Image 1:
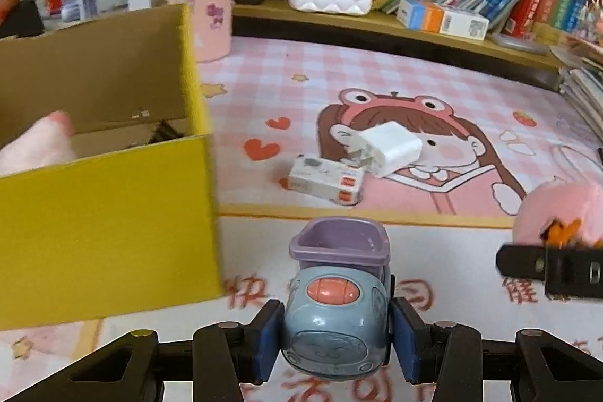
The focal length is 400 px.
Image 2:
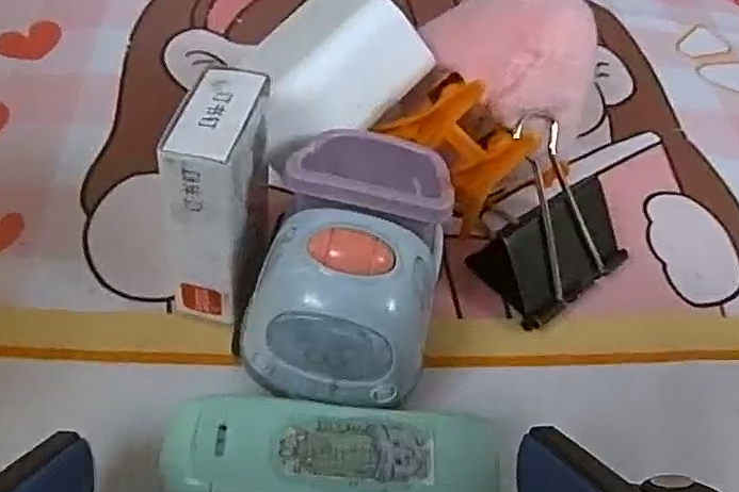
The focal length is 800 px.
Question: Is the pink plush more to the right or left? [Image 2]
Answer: right

